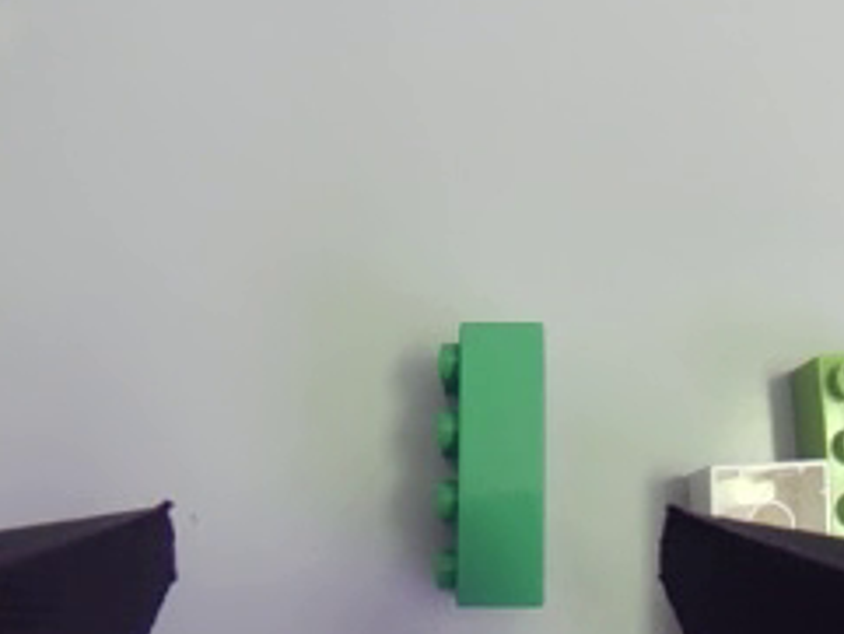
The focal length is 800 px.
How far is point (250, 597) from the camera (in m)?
0.193
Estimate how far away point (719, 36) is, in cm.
23.0
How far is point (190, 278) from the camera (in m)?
0.218
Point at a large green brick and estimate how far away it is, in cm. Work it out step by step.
Pixel: (495, 362)
Edges: (492, 324), (492, 604)
Apparent size = 604 - 324 = 280 px
Actual size: about 6.1 cm
Distance = focal length * actual size / apparent size = 800 * 6.1 / 280 = 17.4 cm
